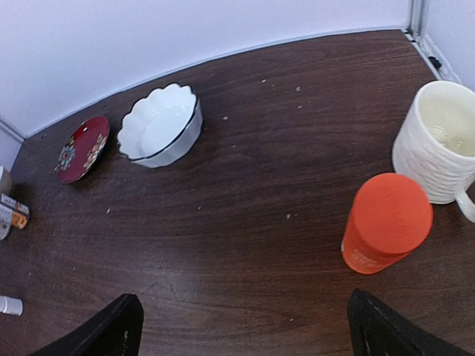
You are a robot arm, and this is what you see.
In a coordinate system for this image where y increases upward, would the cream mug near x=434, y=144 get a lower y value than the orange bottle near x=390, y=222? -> No.
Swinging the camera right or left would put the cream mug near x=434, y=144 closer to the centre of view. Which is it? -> Right.
